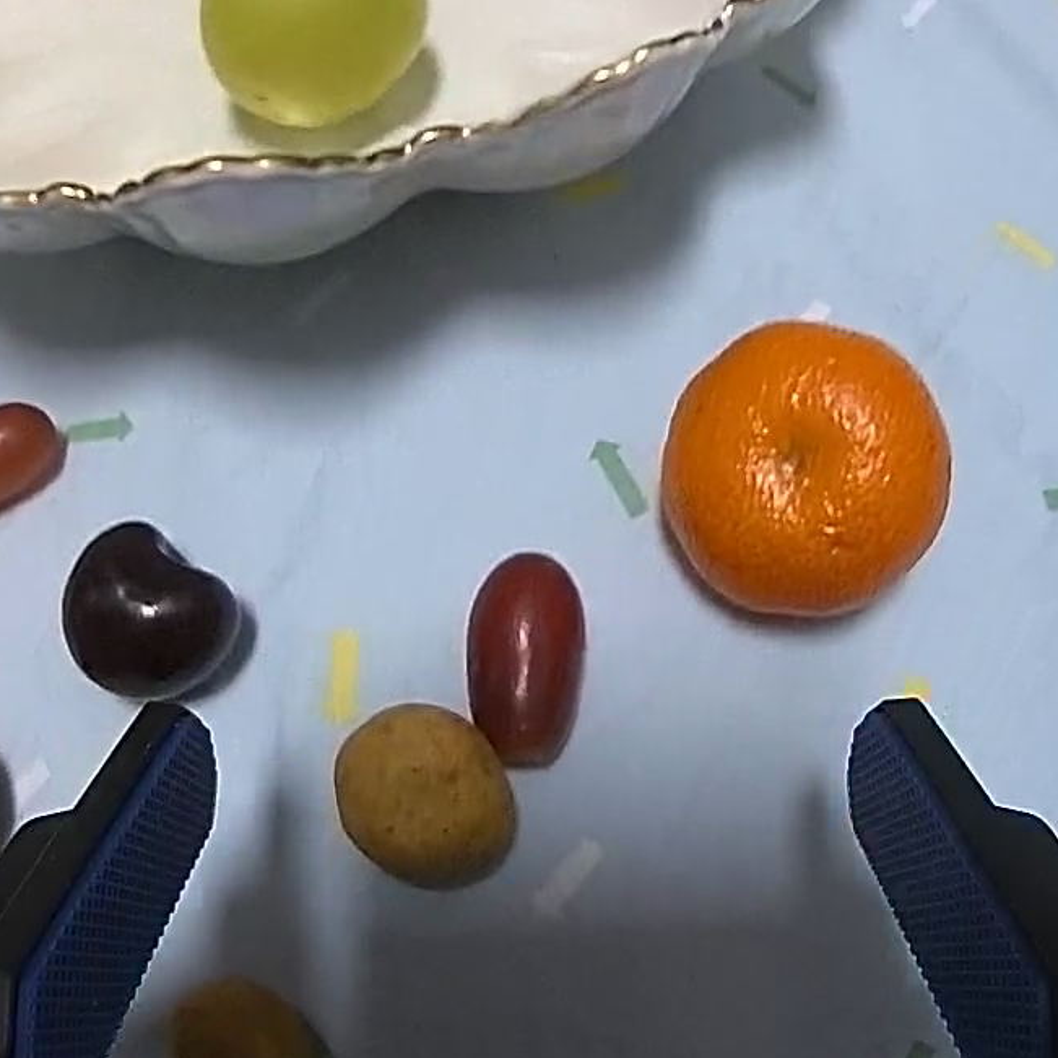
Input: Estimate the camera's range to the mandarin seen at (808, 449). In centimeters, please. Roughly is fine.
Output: about 15 centimeters
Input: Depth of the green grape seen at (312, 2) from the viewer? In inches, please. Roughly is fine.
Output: about 7 inches
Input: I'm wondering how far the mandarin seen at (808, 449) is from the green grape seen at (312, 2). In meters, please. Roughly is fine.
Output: about 0.13 meters
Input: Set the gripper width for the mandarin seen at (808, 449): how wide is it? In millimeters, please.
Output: about 46 millimeters
